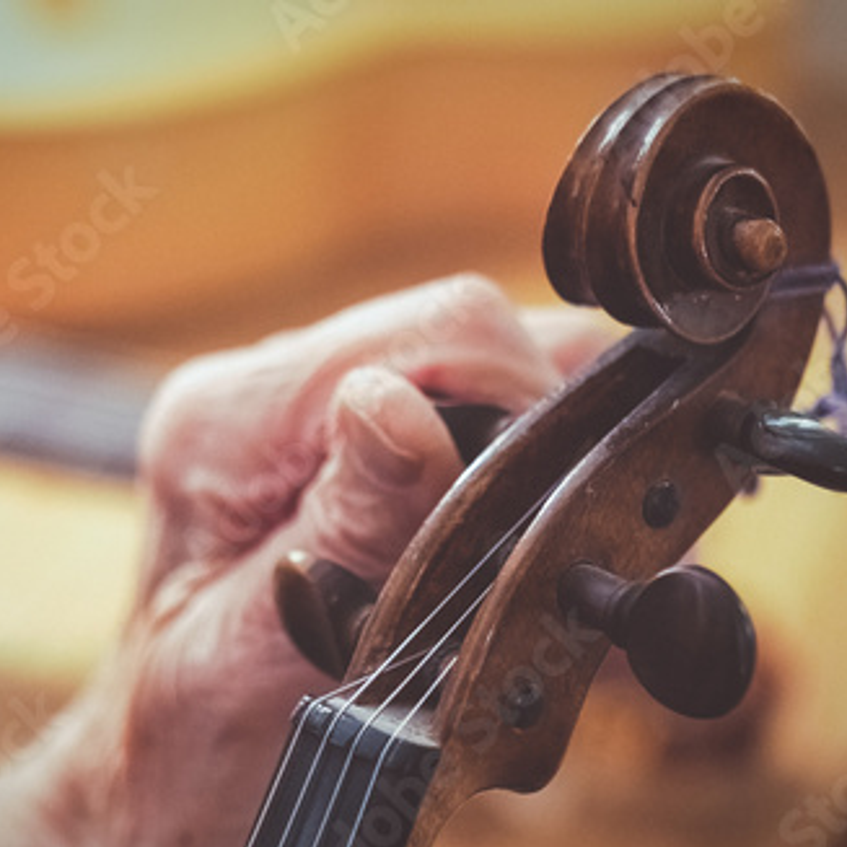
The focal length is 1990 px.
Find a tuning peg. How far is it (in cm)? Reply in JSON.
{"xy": [672, 633], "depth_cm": 27.5}
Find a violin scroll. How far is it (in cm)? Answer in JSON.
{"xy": [687, 208], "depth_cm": 29.1}
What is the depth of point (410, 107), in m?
0.42
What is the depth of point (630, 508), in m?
0.30
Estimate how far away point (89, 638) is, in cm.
39.9
